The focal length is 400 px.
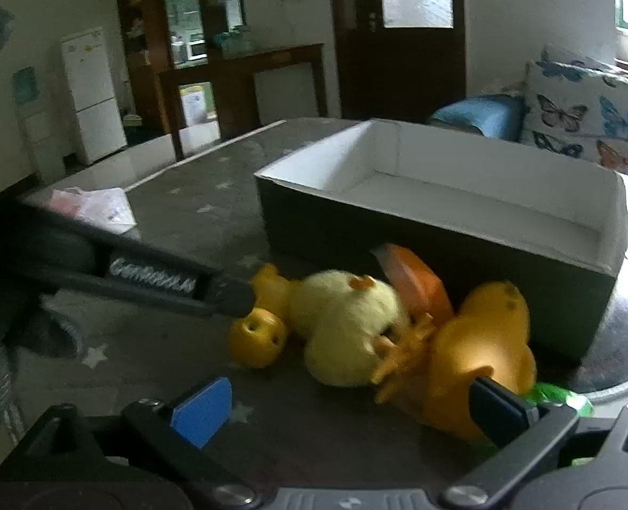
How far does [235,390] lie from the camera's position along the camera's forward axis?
224 millimetres

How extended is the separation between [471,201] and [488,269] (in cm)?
18.3

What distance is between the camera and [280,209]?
1.034 feet

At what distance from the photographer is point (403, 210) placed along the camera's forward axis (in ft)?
1.218

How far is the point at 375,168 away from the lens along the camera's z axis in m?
0.442

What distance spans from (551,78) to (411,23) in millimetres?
1179

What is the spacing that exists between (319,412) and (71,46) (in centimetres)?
389.2

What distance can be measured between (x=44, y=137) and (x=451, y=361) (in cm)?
405.9

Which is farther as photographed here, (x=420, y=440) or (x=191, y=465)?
(x=420, y=440)

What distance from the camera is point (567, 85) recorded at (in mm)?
1227

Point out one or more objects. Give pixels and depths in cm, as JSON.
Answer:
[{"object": "small duck", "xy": [262, 325], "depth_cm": 21.8}, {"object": "plush chick", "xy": [350, 325], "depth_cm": 18.3}, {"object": "large orange duck", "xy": [480, 345], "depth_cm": 15.8}]

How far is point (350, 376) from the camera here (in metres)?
0.184

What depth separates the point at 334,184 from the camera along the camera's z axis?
1.265ft

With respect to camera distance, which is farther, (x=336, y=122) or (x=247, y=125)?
(x=247, y=125)

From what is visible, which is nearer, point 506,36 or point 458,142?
point 458,142

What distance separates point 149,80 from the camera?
359.6 centimetres

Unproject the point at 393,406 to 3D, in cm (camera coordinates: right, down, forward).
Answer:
(4.2, 8.1, 19.9)

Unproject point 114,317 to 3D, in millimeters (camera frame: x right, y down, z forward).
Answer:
(-167, 48, 297)
